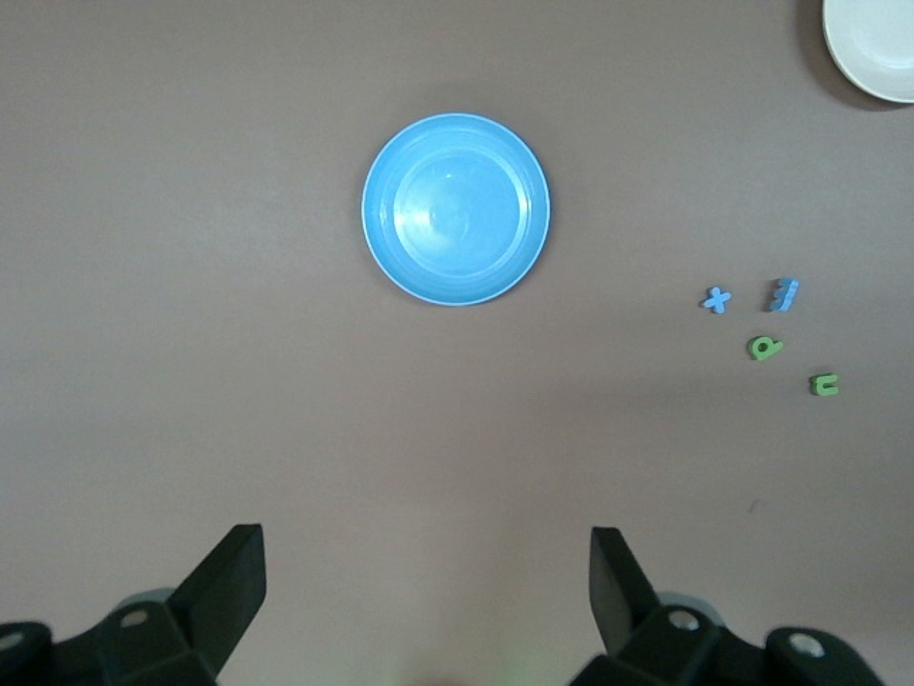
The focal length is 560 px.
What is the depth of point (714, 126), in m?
0.590
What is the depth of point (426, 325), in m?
0.630
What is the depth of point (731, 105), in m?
0.586
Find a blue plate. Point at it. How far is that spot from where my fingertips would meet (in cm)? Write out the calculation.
Where the fingertips would meet: pixel (426, 558), depth ≈ 16.4 cm
Blue plate: pixel (454, 200), depth ≈ 60.2 cm
Forward = object depth − fingertip depth = 60.2 − 16.4 = 43.8 cm
Right of the fingertips ≈ 0.3 cm
Down from the fingertips ≈ -22.3 cm
Straight-line distance = √(forward² + right² + down²) = √(43.8² + 0.3² + (-22.3)²) = 49.2 cm
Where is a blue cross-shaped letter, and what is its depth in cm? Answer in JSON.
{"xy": [716, 303], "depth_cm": 61.6}
